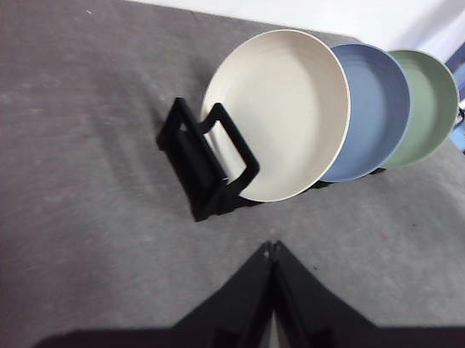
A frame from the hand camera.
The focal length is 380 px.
The black plate rack at (212, 196) sits 0.28 meters from the gripper's fingertips.
For the fingers to line up with the white plate at (281, 87), the hand should shift 0.01 meters right.
The along-axis distance from the fingertips to the white plate at (281, 87) works out to 0.37 meters.
